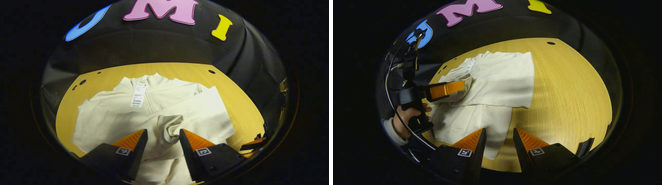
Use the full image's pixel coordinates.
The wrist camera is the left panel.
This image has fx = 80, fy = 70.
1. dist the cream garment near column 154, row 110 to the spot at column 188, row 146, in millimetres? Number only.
157
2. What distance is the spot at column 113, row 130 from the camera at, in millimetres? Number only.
151
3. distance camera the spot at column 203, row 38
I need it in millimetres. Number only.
368
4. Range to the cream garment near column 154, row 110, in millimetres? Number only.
222
